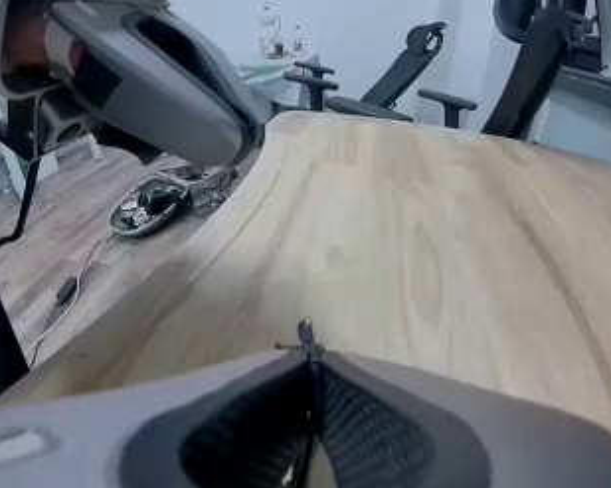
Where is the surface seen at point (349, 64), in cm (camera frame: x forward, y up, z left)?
(216.8, 147.9, -35.8)

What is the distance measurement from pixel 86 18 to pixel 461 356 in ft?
0.826

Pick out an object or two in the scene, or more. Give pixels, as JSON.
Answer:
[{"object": "glasses", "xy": [303, 338]}]

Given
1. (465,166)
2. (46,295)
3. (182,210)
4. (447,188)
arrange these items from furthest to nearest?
(182,210) > (46,295) > (465,166) > (447,188)

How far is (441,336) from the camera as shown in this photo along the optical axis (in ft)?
0.556

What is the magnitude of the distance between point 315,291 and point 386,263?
6.2 cm

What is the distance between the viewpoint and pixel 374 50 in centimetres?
205.9

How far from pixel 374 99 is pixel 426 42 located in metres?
0.396

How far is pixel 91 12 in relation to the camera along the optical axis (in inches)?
3.53

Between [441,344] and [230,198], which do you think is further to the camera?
[230,198]

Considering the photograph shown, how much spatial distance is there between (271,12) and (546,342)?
8.777ft

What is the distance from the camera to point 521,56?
0.432 metres

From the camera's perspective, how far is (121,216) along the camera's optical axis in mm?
1391

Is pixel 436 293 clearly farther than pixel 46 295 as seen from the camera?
No

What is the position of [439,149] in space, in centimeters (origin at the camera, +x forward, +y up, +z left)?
(43.6, 14.9, -21.7)

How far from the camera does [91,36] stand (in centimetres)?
8.7

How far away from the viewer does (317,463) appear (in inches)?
5.36

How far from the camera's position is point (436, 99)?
3.512 ft
